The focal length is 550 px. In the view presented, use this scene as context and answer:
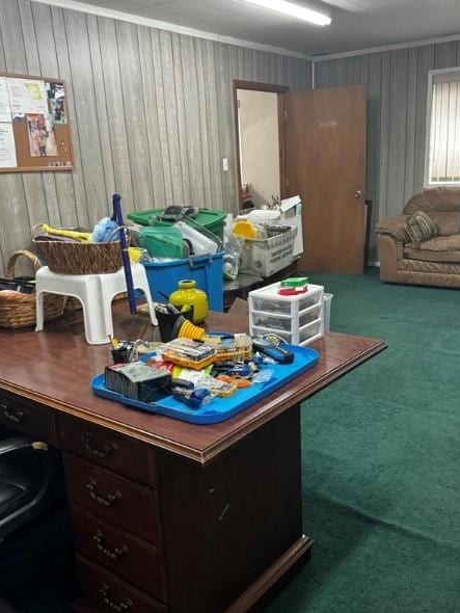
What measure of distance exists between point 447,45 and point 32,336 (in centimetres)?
576

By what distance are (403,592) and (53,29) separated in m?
4.05

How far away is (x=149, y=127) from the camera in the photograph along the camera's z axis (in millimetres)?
4742

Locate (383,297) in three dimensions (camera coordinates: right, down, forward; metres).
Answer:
(1.51, -0.09, 5.37)

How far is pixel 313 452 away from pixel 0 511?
1493mm

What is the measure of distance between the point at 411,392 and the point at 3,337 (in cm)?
228

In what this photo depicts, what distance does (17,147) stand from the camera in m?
3.83

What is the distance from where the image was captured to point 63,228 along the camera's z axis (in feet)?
13.8

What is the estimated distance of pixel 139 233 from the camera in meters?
3.69

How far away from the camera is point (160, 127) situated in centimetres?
485

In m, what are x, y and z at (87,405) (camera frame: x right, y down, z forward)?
(-0.35, 0.24, 1.35)

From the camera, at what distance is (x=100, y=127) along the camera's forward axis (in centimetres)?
436

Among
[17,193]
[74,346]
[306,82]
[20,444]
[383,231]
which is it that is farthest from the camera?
[306,82]

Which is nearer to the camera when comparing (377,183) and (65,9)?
(65,9)

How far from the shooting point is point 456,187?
240 inches

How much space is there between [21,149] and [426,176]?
4.44 m

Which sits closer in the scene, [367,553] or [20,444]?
[20,444]

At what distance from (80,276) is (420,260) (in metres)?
4.61

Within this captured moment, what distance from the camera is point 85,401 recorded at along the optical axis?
4.50 ft

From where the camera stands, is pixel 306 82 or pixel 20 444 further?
pixel 306 82

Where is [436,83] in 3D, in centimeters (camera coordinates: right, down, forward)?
(230, -248, 610)

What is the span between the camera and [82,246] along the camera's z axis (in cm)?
174

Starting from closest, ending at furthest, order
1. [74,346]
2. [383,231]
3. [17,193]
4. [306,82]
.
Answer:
1. [74,346]
2. [17,193]
3. [383,231]
4. [306,82]
